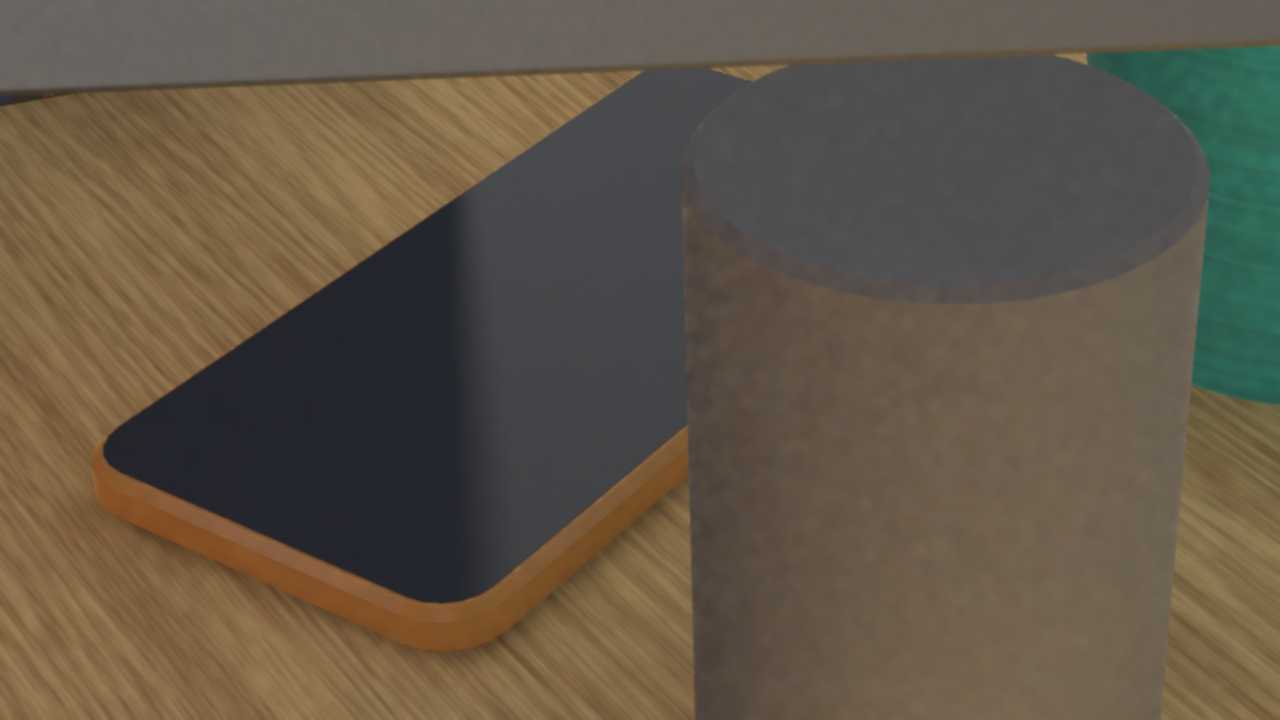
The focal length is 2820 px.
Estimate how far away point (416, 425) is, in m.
0.416
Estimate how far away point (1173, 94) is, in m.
0.404
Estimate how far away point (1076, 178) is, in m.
0.313
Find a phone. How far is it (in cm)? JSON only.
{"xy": [451, 393], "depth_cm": 42.3}
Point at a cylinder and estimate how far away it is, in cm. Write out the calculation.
Pixel: (938, 390)
Endpoints: (687, 387), (1190, 387)
Size in pixels = 1190 − 687 = 503 px
Physical size ≈ 5.7 cm
Depth = focal length × physical size / size in pixels = 2820 × 5.7 / 503 = 32.0 cm
